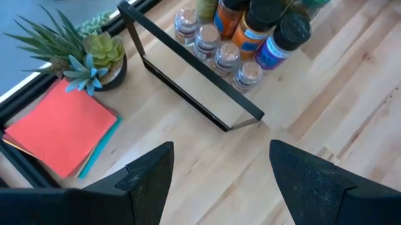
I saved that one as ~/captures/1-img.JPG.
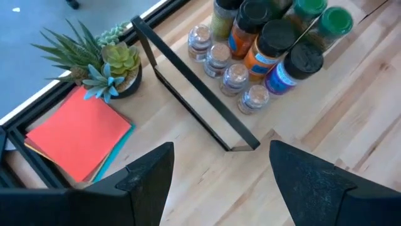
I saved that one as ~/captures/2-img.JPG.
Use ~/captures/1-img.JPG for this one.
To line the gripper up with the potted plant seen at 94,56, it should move 17 cm left and 3 cm up.
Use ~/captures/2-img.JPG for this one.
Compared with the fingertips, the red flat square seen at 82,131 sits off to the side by 22 cm left.
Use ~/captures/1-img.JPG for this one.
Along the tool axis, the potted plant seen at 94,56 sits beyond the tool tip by 22 cm.
